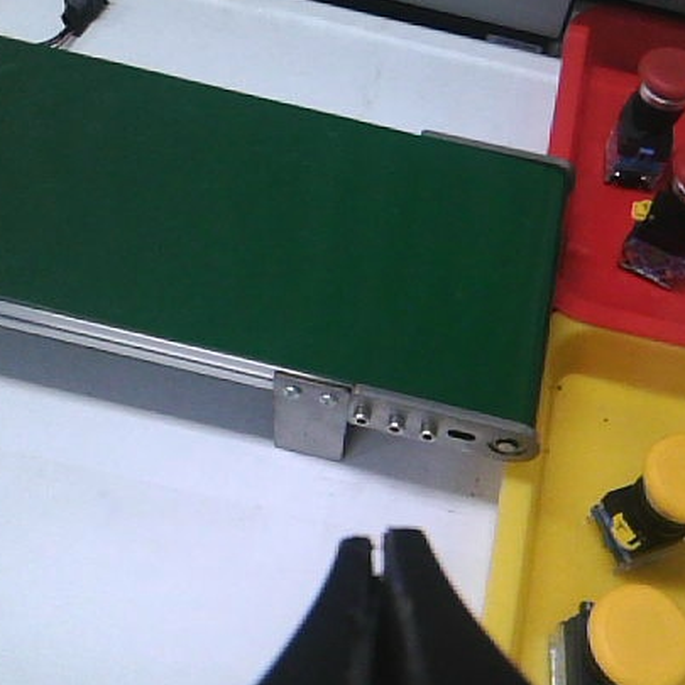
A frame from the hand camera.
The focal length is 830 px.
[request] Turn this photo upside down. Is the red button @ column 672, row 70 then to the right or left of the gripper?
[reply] left
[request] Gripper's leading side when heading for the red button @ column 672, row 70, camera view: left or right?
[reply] right
